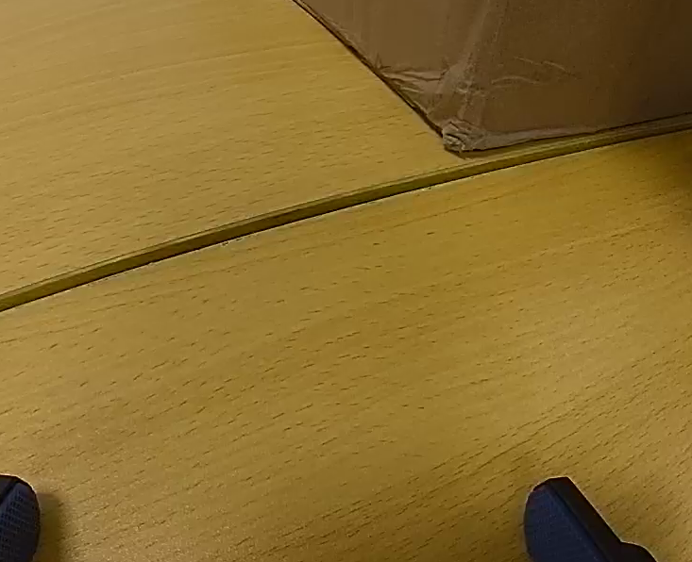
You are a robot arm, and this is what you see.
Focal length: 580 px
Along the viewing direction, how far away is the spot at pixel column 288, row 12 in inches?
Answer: It's roughly 11.5 inches from the lens.
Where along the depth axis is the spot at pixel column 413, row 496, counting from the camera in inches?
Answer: 5.5 inches, roughly.
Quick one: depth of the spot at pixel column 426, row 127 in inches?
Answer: Approximately 9.1 inches.
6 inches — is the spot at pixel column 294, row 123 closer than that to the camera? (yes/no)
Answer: no
